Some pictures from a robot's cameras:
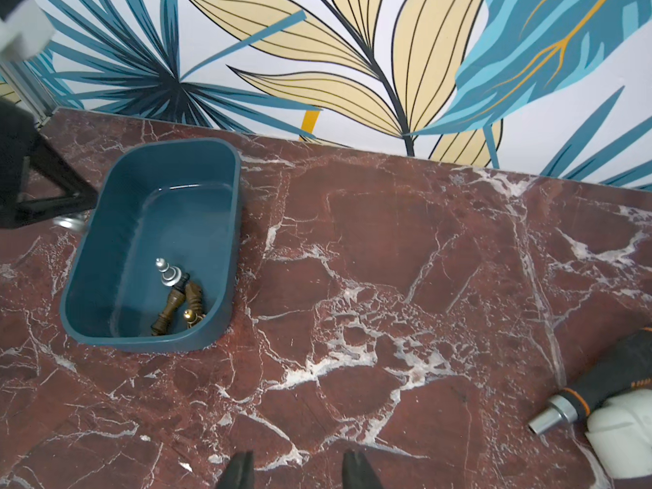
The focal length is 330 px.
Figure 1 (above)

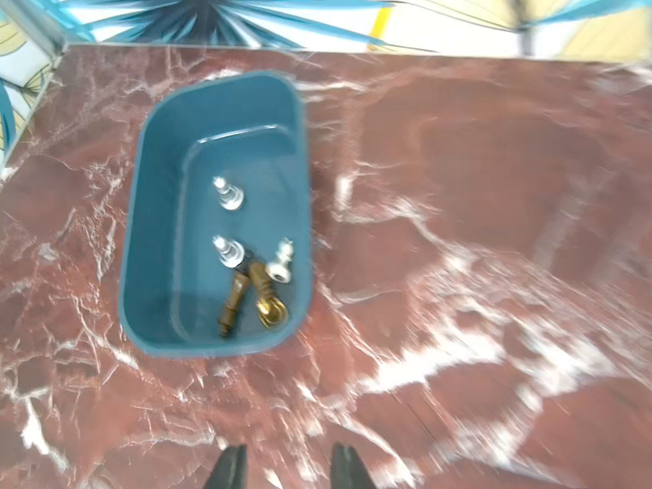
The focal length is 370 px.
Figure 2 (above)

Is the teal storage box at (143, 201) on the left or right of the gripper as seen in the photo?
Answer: Pretty sure it's left.
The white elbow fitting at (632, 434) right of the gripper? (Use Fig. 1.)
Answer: yes
